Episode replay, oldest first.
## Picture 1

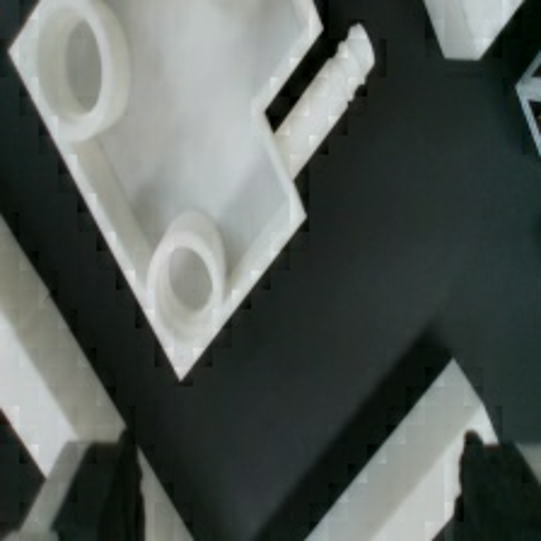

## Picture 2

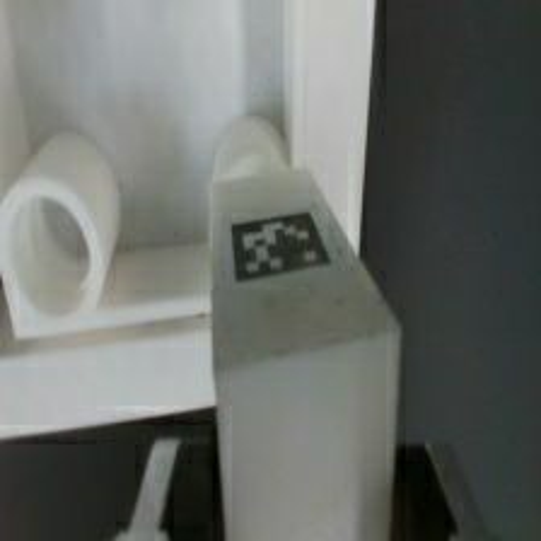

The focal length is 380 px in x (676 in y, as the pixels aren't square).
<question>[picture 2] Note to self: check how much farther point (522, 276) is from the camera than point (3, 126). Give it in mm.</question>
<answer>57</answer>
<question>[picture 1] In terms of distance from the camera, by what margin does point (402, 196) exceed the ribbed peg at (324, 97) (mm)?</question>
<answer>26</answer>
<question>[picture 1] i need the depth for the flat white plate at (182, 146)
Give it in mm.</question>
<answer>180</answer>
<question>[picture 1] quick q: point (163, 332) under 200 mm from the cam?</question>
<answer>yep</answer>
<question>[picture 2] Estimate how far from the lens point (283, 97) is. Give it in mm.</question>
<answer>146</answer>
